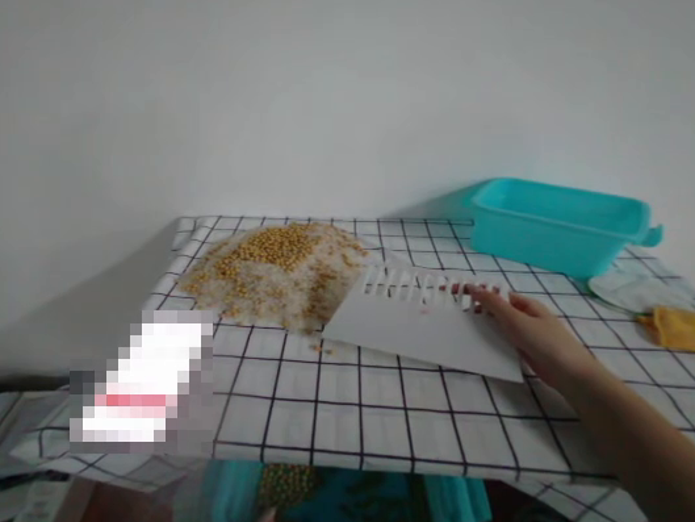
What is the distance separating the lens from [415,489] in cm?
45.5

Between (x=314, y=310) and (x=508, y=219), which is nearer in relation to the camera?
(x=314, y=310)

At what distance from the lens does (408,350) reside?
17.39 inches

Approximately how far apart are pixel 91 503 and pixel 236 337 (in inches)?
34.16

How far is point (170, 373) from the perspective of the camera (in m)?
0.423

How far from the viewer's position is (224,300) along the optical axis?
48.7cm

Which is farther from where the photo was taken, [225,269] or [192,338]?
[225,269]

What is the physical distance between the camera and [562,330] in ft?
1.264

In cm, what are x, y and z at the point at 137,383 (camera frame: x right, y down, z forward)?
(-20.9, 16.0, 42.0)

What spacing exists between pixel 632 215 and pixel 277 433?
509 millimetres

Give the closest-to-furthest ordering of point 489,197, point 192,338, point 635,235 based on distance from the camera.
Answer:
1. point 192,338
2. point 635,235
3. point 489,197

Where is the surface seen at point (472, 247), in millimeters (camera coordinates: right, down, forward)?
(176, -28, 622)

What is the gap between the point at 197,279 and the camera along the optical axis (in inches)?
20.16

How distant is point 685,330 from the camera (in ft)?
1.599

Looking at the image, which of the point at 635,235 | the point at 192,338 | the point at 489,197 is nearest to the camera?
the point at 192,338

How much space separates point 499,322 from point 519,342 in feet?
0.084

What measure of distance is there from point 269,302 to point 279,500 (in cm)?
24.1

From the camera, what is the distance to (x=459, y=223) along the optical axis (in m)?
0.686

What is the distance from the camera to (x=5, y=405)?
967 mm

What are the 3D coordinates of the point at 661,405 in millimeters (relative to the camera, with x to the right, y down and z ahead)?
(264, 159, 420)

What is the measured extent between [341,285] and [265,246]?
13.0 centimetres

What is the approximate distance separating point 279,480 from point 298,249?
1.044 ft
